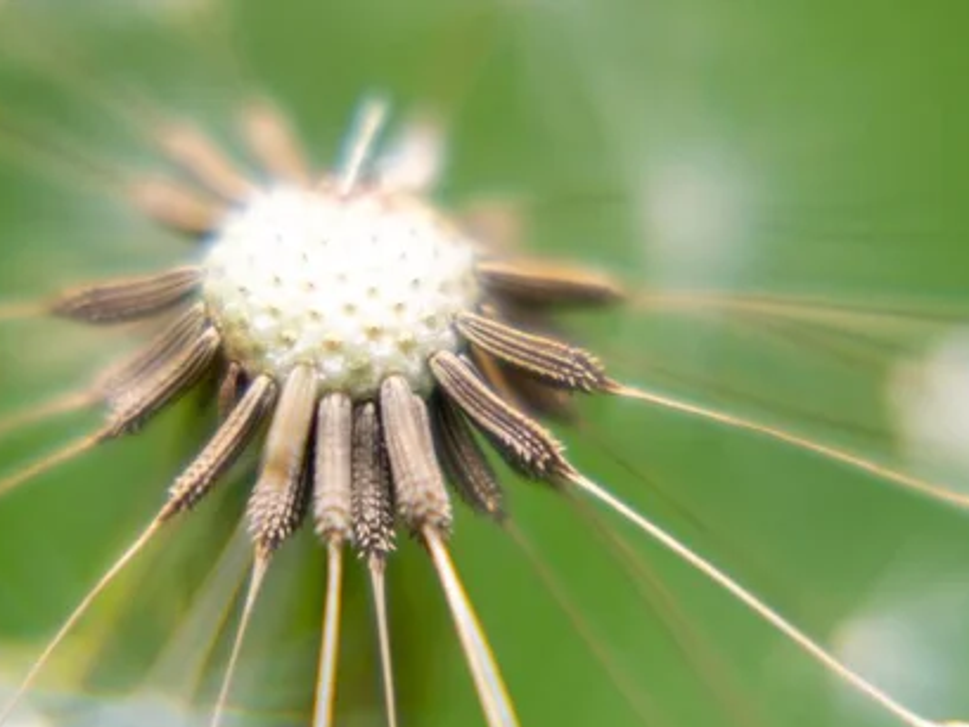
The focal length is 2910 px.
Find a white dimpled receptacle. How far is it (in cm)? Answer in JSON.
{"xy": [339, 287], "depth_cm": 5.9}
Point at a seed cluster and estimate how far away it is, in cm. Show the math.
Position in the image: (351, 356)
Opposite edges: (58, 309), (607, 389)
Size in the image = sqrt((607 - 58)^2 + (389 - 309)^2) = 555 px
Real size: about 1.1 cm
Depth = focal length * real size / size in the image = 2910 * 1.1 / 555 = 5.8 cm
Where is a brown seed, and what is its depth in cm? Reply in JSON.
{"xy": [283, 465], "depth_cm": 5.8}
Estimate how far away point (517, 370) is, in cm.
6.1
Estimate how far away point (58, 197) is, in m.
0.071
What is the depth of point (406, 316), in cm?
5.9
